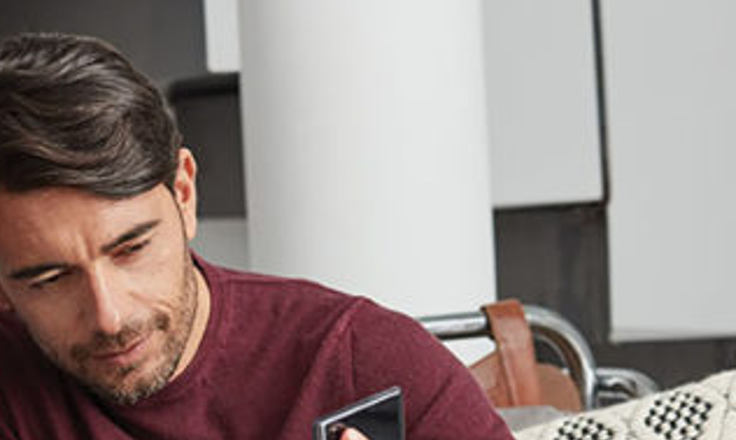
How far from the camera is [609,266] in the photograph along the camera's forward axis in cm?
392

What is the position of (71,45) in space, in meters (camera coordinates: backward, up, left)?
(-1.89, 0.15, 0.26)

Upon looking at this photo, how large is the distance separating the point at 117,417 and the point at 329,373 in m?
0.20

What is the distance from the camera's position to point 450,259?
122 inches

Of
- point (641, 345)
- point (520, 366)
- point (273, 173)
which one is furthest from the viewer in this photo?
point (641, 345)

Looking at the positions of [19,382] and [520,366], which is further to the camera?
[520,366]

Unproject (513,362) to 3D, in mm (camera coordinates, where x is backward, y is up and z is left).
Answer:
(-2614, -172, -176)

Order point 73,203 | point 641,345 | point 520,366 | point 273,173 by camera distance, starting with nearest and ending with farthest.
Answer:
point 73,203 → point 520,366 → point 273,173 → point 641,345

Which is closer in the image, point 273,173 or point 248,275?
point 248,275

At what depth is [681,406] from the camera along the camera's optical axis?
7.42 ft

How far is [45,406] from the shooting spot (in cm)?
193

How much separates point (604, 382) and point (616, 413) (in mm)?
634

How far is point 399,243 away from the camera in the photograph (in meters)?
3.07

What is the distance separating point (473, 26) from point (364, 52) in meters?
0.20

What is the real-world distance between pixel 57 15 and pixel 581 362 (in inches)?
62.4

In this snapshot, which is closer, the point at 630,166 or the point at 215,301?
the point at 215,301

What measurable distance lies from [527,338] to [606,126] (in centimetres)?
129

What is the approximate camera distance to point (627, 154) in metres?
4.30

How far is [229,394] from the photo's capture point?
6.36 ft

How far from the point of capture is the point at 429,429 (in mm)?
1903

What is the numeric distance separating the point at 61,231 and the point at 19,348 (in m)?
0.18

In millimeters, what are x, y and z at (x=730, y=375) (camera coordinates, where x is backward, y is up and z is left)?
(-2303, -166, -384)

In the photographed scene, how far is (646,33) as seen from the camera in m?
4.30
